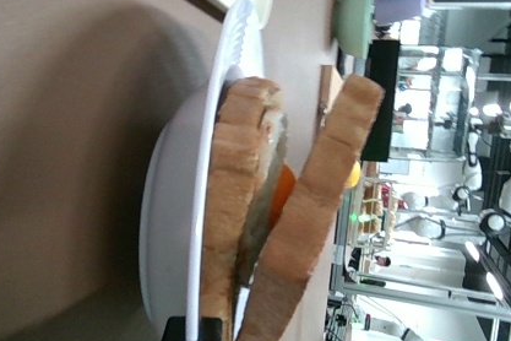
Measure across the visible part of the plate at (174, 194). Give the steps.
True size ≈ 12.3 cm
Edges: (154, 326), (236, 1)
Apparent size = √((236 - 154)² + (326 - 1)²) = 335 px
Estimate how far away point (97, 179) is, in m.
0.188
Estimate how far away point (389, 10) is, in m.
1.087
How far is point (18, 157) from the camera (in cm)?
14.7
